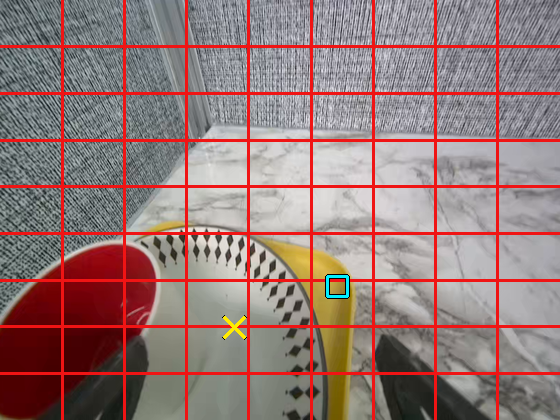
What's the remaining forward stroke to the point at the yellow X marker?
6.1 cm
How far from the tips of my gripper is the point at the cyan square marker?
12.2 cm
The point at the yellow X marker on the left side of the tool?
yep
